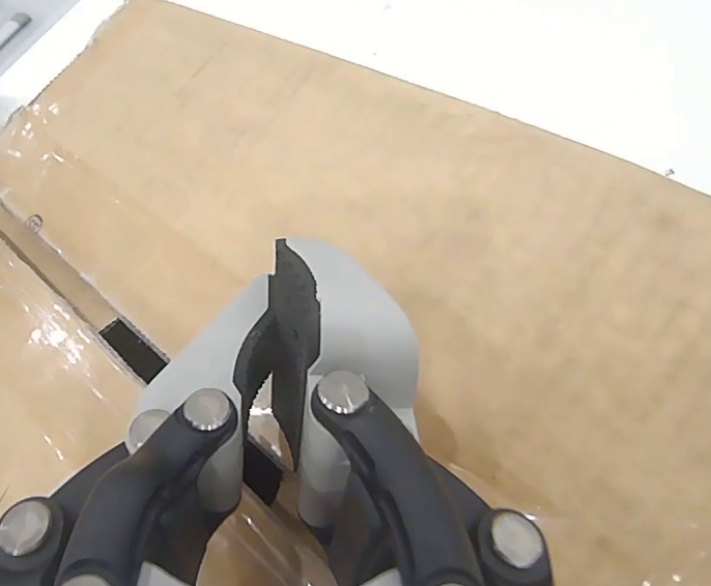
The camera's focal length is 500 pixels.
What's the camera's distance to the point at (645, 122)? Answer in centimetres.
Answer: 32.6 cm.
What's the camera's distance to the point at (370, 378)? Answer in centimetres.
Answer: 9.8 cm.
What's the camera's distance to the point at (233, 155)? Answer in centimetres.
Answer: 16.0 cm.
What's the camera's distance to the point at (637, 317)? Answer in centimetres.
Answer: 11.6 cm.
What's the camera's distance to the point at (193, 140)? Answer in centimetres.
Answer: 16.7 cm.
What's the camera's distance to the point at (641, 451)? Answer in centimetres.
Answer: 10.3 cm.
